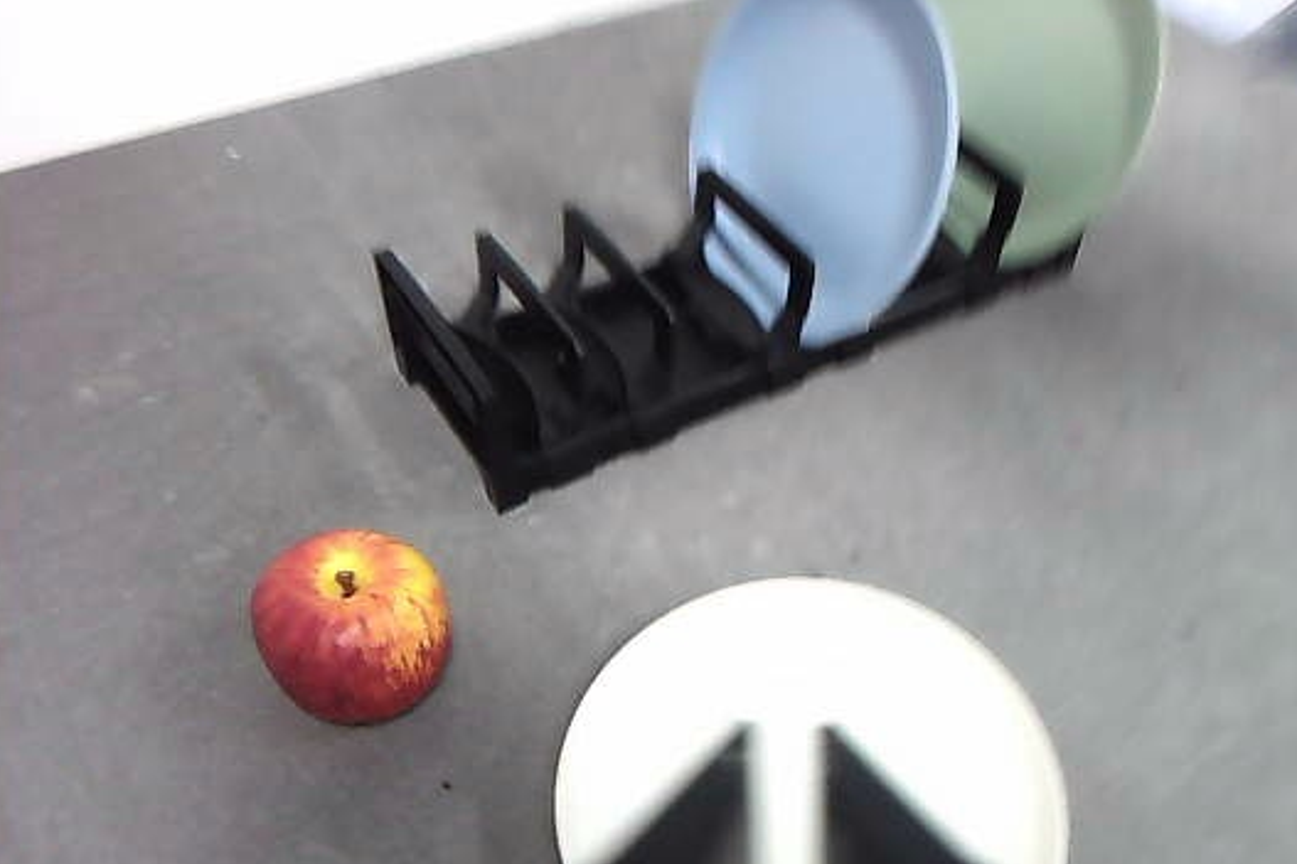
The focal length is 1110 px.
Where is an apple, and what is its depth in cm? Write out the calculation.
Position in the image: (350, 614)
Edge pixels: (322, 533), (384, 717)
Span in pixels = sqrt((384 - 322)^2 + (717 - 533)^2) = 194 px
True span: about 7.9 cm
Depth = focal length * true span / span in pixels = 1110 * 7.9 / 194 = 45.2 cm
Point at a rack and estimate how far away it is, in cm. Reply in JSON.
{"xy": [567, 380], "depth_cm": 58.4}
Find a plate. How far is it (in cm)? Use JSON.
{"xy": [825, 112], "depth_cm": 61.5}
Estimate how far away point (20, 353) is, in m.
0.595
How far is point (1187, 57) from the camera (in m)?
0.918
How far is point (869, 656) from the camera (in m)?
0.510
